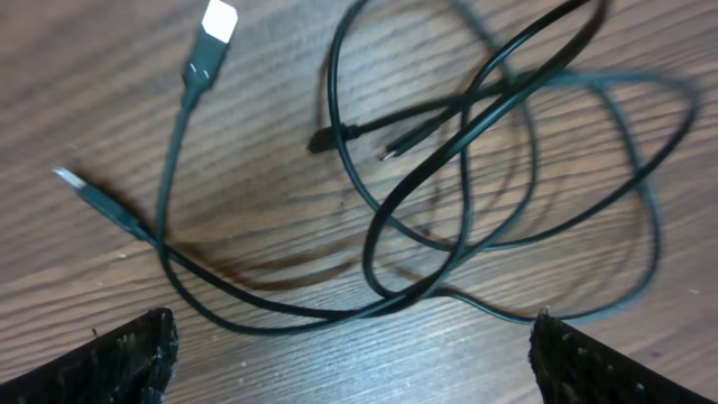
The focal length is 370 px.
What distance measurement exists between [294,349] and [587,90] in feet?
0.724

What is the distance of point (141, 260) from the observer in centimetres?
18.9

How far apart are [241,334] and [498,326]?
15.2 centimetres

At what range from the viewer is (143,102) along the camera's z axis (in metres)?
0.176

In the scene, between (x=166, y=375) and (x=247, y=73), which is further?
(x=247, y=73)

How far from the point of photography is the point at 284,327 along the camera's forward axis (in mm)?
205

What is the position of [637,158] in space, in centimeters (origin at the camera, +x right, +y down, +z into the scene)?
(16.4, -2.6, 21.3)

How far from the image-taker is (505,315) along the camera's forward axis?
220mm

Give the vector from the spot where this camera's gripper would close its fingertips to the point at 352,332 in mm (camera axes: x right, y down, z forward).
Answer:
(-3, 42, 116)

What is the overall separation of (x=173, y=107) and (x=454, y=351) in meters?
0.208

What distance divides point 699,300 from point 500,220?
15.4 centimetres

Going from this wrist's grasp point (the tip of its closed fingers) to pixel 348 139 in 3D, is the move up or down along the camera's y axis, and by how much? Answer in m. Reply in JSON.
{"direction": "up", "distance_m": 0.066}

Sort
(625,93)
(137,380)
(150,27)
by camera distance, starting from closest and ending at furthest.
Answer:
(137,380)
(150,27)
(625,93)

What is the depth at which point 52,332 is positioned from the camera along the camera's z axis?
19.0cm

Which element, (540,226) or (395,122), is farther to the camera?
(540,226)

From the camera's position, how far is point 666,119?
0.211 m

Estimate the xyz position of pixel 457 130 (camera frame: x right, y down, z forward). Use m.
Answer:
(0.052, -0.039, 0.197)

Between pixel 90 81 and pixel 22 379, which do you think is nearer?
pixel 22 379

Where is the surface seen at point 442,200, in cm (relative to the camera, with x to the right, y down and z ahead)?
(4.6, -0.1, 20.3)

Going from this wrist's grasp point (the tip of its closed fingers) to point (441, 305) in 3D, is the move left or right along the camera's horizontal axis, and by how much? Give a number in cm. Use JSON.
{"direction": "right", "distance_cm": 4.9}

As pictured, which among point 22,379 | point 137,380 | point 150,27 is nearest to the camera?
point 22,379

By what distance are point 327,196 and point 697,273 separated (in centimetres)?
24.3

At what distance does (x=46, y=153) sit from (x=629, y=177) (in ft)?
1.033

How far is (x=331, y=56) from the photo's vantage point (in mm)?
181

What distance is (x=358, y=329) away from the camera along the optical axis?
0.692 feet

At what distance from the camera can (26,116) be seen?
0.559 ft

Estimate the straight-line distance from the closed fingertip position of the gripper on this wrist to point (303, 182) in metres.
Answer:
0.110
